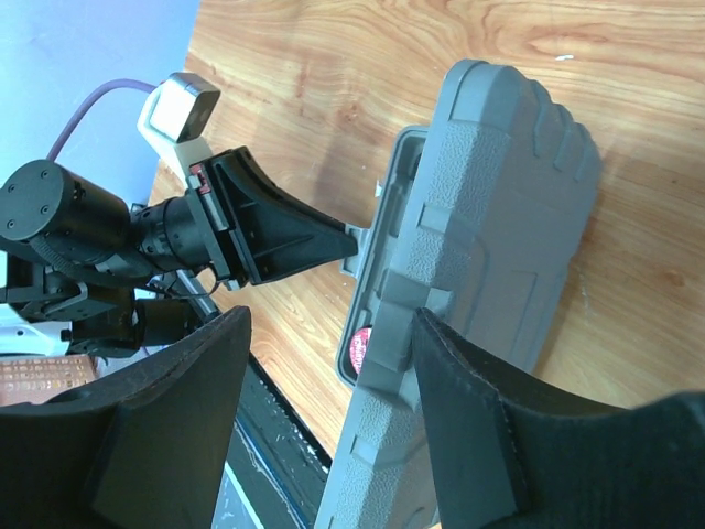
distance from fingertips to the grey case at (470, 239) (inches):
2
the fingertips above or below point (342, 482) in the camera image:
above
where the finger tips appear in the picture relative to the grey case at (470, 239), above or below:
below
